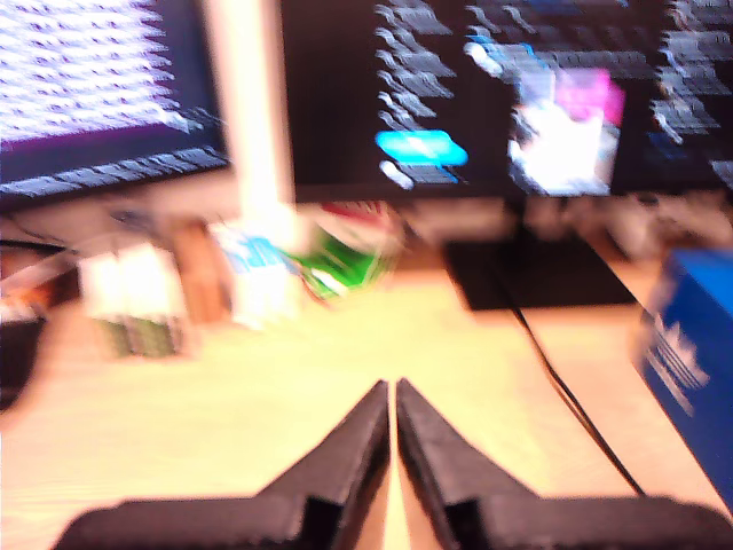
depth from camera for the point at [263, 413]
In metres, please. 0.430 m
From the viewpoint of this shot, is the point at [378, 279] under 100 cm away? yes
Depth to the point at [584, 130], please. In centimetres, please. 48.6 cm
